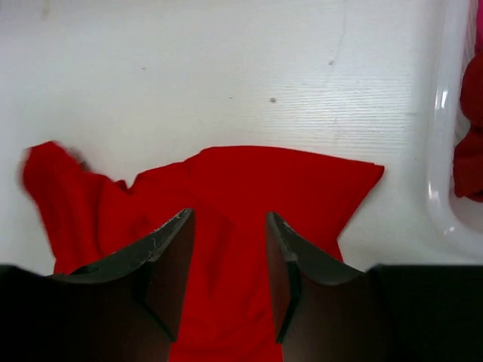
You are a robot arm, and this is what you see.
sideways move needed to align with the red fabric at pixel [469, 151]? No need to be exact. 6 inches right
